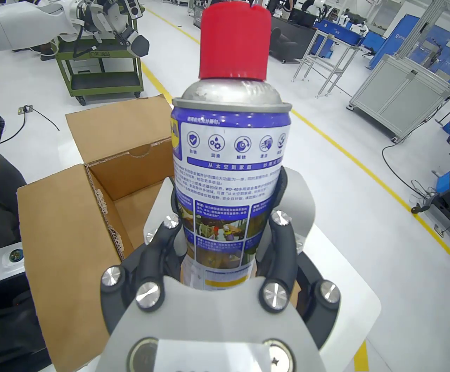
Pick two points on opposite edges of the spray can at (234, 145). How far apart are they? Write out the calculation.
Real size ≈ 5.6 cm
Opposite edges: (172, 143), (285, 148)
Apparent size = √((285 − 172)² + (148 − 143)²) = 113 px
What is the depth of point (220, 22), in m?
0.07
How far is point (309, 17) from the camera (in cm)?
279.4
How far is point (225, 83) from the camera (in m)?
0.07
